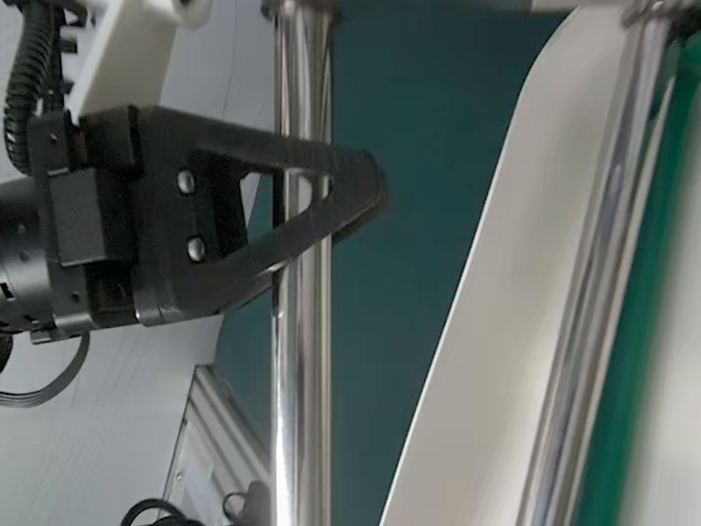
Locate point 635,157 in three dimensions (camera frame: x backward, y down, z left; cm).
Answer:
(-27.0, -3.9, -11.5)

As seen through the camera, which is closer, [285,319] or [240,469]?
[285,319]

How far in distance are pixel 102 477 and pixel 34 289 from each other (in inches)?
22.94

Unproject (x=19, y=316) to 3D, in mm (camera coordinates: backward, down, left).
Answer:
(-209, 19, 122)

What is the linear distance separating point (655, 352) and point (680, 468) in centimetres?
5.0

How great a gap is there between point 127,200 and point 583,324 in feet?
0.64

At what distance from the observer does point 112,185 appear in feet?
0.60

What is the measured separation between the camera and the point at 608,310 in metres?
0.27

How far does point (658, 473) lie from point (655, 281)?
8.2 centimetres

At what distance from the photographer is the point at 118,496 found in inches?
28.18

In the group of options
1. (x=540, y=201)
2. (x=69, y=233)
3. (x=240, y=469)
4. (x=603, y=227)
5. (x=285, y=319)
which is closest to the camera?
(x=69, y=233)

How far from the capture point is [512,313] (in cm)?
32.0

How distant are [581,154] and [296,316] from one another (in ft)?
0.57

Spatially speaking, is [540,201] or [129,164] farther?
[540,201]

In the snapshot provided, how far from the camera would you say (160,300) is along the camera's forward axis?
0.18 metres

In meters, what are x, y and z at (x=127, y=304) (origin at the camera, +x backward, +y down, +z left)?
(-0.188, 0.013, 0.073)

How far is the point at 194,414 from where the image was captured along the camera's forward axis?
2.270 ft

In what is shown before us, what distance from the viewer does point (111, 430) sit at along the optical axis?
685 millimetres

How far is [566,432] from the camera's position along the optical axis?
0.27m

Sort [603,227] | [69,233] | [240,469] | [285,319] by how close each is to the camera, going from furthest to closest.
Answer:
[240,469]
[603,227]
[285,319]
[69,233]

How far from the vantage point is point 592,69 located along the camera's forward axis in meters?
0.29

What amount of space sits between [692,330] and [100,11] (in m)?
0.27

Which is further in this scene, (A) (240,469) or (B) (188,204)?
(A) (240,469)
